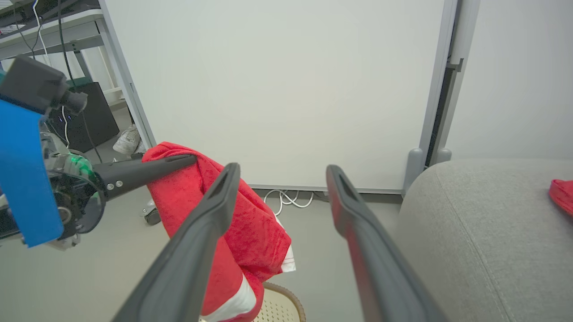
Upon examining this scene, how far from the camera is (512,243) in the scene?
234 millimetres

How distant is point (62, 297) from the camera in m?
0.596

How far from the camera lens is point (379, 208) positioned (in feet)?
2.586

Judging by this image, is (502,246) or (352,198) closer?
(352,198)

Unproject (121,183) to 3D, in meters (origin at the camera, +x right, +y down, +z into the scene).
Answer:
(-0.127, 0.018, 0.167)

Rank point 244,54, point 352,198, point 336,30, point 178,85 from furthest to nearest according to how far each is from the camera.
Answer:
point 178,85 → point 244,54 → point 336,30 → point 352,198

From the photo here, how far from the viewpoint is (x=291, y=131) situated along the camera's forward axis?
72.2cm

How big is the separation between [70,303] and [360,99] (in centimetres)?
101.1

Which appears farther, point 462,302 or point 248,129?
point 248,129

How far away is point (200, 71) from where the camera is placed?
2.239 feet

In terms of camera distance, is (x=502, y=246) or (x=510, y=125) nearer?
(x=502, y=246)

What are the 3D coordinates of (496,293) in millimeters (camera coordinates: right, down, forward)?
(215, 135, 206)

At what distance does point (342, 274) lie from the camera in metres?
0.586

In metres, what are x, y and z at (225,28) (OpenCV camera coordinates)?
(-0.166, -0.371, 0.607)

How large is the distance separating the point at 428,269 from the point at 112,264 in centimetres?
87.3

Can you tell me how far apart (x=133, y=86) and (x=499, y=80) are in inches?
43.56

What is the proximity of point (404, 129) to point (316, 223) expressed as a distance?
0.412 meters

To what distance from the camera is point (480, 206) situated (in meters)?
0.295

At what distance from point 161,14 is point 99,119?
160.2 centimetres

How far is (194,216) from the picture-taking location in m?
0.077

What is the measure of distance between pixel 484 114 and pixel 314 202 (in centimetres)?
58.9

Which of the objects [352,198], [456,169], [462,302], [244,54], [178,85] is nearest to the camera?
[352,198]

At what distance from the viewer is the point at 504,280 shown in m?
0.210
